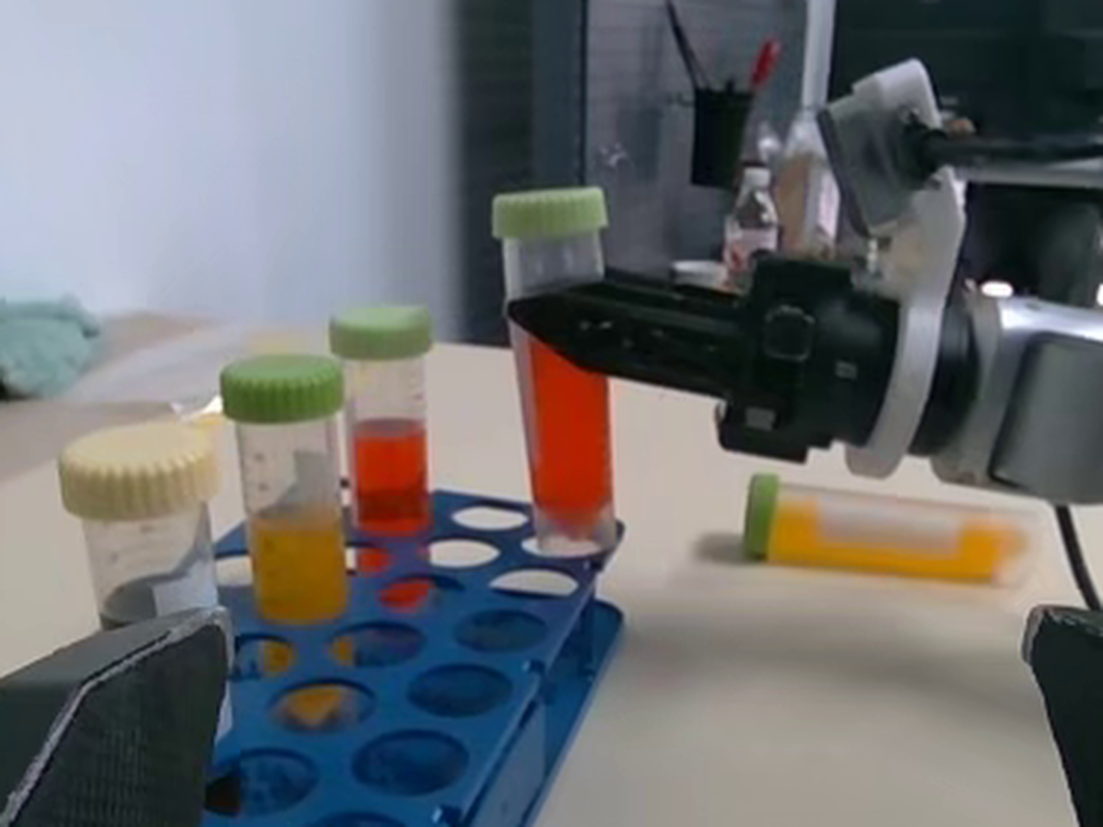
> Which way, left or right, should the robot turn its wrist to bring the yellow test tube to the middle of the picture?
right
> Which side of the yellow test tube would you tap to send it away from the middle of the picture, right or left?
left
